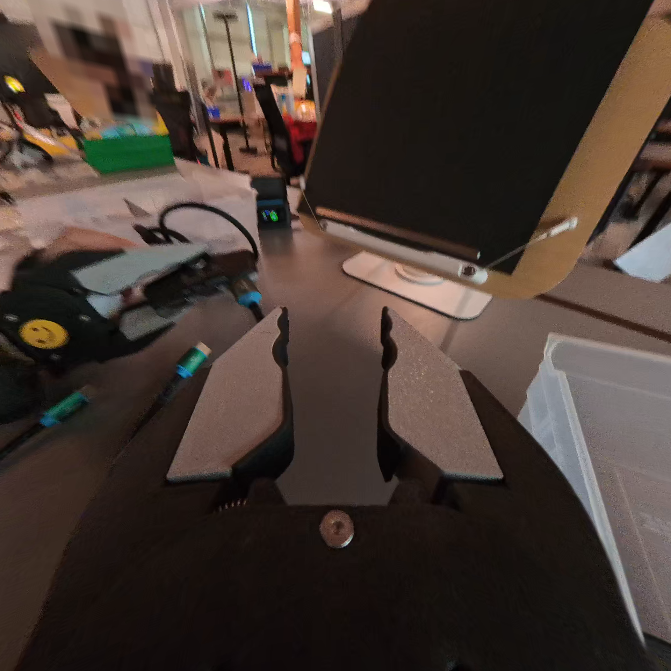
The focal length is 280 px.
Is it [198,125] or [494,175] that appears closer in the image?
[494,175]

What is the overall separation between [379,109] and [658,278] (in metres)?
2.239

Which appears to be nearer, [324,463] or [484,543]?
[484,543]

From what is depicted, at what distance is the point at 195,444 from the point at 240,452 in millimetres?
12

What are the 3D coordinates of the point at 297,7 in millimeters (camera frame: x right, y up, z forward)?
(-621, 5425, 4656)

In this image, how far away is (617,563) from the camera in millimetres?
104

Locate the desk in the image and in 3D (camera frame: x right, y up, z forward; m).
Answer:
[326,363], at (-0.010, -0.031, 0.313)

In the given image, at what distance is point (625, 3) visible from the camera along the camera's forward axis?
0.230 metres

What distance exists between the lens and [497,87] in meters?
0.274

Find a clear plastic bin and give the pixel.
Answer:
(599, 454)

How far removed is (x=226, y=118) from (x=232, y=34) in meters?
2.843

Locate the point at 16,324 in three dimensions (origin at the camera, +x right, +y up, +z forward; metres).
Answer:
(-0.243, 0.009, 0.214)

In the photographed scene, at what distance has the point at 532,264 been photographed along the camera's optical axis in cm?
26.4

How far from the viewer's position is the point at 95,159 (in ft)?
3.213

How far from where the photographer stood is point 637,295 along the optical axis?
41.5cm

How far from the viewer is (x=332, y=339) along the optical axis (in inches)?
13.49

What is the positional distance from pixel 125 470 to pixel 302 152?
2.912 metres

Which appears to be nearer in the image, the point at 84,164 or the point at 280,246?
the point at 280,246

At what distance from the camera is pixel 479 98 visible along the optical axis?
282 millimetres
